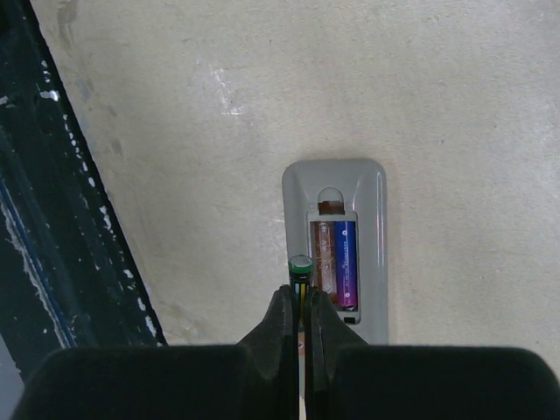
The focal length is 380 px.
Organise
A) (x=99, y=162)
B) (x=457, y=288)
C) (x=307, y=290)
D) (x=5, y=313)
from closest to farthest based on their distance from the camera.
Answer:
(x=307, y=290), (x=457, y=288), (x=99, y=162), (x=5, y=313)

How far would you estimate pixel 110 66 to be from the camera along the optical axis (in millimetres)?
212

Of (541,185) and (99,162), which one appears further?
(99,162)

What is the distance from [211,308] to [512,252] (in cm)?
16.6

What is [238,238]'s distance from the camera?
0.212 meters

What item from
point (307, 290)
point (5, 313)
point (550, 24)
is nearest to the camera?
point (307, 290)

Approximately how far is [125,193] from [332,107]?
0.423 feet

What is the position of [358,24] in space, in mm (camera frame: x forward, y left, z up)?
(173, -36, 85)

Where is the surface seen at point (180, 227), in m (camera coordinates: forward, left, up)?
(0.221, 0.056, -0.010)

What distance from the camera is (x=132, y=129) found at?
8.53 inches

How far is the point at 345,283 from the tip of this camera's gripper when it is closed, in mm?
39

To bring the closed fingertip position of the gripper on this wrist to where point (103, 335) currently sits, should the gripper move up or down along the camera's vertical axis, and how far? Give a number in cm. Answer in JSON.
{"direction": "down", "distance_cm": 5.2}

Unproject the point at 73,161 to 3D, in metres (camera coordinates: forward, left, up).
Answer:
(0.229, 0.120, 0.028)

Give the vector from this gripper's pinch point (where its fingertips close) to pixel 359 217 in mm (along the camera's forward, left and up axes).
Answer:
(23, -27, 25)

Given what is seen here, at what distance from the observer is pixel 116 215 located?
9.12 inches

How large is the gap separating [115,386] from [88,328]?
0.826ft

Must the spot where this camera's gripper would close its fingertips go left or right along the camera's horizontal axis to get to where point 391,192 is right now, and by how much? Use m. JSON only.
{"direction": "right", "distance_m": 0.046}

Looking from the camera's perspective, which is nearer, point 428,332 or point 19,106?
point 428,332

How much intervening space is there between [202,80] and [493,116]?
0.143m

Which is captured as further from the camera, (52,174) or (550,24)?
(52,174)

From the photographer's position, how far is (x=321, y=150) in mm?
190

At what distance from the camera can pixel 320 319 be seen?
0.317ft

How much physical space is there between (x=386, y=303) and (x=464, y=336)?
0.158 feet

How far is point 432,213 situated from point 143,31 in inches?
6.89

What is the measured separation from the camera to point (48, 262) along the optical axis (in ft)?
0.812

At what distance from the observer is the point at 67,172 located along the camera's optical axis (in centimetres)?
23.2

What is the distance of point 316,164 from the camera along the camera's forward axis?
0.574ft
